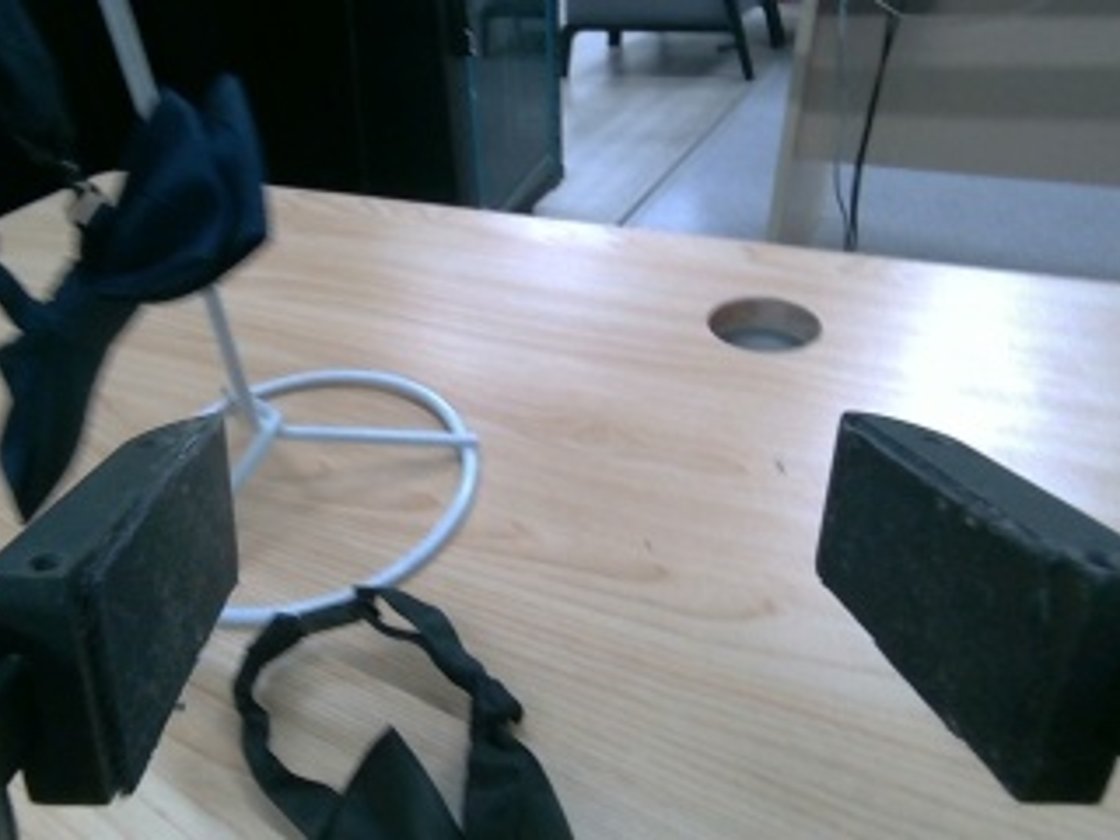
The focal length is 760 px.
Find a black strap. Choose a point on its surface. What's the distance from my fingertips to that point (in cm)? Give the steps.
Where the fingertips would meet: at (527, 464), depth ≈ 11.2 cm
Black strap: at (390, 806), depth ≈ 17.0 cm
Forward = object depth − fingertip depth = 17.0 − 11.2 = 5.8 cm
Right of the fingertips ≈ -2.6 cm
Down from the fingertips ≈ 8.0 cm
Distance = √(forward² + right² + down²) = √(5.8² + (-2.6)² + 8.0²) = 10.2 cm
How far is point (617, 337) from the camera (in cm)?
35.2
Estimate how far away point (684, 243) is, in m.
0.42
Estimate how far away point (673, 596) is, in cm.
23.4
